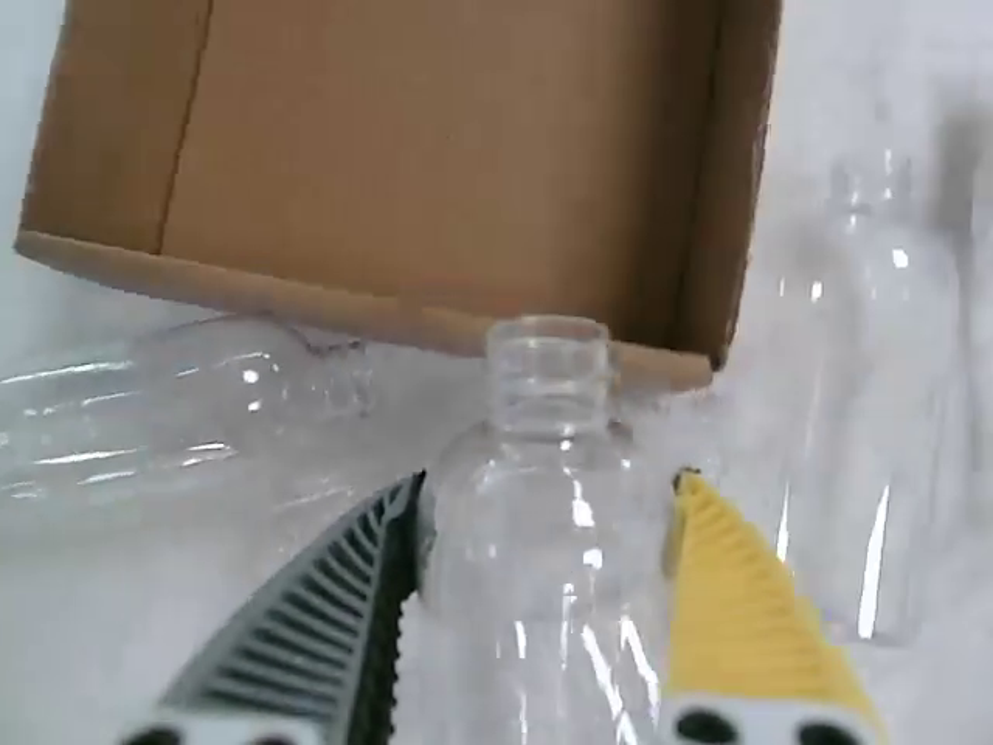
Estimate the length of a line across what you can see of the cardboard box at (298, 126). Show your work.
Real size ~ 15.8 cm
Edge pixels: (50, 88), (754, 197)
Apparent size = sqrt((754 - 50)**2 + (197 - 88)**2) = 712 px
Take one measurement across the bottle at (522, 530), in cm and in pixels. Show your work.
Real size ~ 3.9 cm
Edge pixels: (422, 530), (664, 530)
Apparent size = 664 - 422 = 242 px
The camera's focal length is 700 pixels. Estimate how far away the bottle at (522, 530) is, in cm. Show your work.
Depth = focal length * real size / apparent size = 700 * 3.9 / 242 = 11.3 cm
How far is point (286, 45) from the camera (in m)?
0.205
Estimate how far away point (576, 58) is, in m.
0.199
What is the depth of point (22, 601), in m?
0.208
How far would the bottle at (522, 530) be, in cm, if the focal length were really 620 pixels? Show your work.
Depth = focal length * real size / apparent size = 620 * 3.9 / 242 = 10.0 cm
